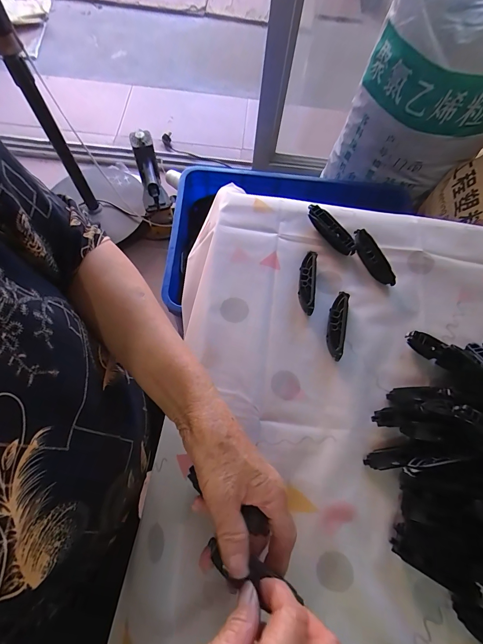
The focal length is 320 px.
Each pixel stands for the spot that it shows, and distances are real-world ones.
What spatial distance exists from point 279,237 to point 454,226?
23.3 centimetres

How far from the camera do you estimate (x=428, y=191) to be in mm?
826

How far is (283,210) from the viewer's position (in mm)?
428

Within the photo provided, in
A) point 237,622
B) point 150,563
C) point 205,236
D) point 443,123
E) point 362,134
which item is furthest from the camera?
point 362,134

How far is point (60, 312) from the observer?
247 mm

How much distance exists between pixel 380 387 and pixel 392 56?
69.8 centimetres

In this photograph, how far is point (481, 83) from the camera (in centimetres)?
61.7

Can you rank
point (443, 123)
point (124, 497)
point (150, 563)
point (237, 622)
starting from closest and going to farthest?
point (237, 622) < point (150, 563) < point (124, 497) < point (443, 123)

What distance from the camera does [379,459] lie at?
310mm

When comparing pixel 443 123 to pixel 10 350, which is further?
pixel 443 123

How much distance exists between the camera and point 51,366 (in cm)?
22.8

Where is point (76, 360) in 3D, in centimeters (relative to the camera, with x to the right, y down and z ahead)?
(-13.3, 3.2, 25.2)

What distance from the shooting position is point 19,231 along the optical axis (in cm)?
22.6

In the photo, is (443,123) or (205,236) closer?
(205,236)

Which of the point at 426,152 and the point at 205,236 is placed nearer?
the point at 205,236

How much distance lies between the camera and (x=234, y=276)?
0.39m

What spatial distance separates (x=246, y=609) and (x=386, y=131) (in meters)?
0.88

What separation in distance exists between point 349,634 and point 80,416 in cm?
29.6

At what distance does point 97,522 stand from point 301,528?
194 millimetres

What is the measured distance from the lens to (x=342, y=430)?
0.33 meters

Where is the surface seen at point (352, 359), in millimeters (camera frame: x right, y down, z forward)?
(124, 42, 355)

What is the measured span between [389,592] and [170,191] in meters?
1.08

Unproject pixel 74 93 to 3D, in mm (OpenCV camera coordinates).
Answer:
(-764, -1043, 1481)
